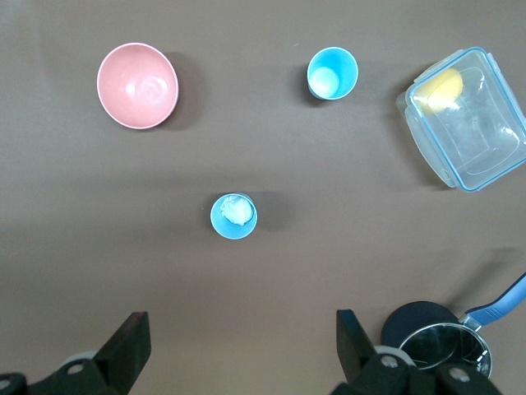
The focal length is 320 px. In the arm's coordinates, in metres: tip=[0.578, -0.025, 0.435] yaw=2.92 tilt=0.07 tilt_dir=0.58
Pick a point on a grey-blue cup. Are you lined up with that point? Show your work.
Grey-blue cup: at (234, 216)
Where the gripper would land: (268, 191)
Offset right in the image ≈ -0.065 m
Offset up in the image ≈ -0.045 m
Image right, in the arm's axes = (cos(yaw), sin(yaw)) = (cos(2.92), sin(2.92)) = (-0.976, 0.220)
Image up, in the arm's axes = (-sin(yaw), cos(yaw)) = (-0.220, -0.976)
Move = offset right × image right + offset up × image up = -0.065 × (-0.976, 0.220) + (-0.045) × (-0.220, -0.976) = (0.073, 0.030) m
Target = tip + move = (0.578, -0.025) + (0.073, 0.030) = (0.651, 0.005) m
Distance to move = √(0.073² + 0.030²) = 0.079 m
Lined up (within 0.02 m)? 0.079 ≥ 0.02, so no
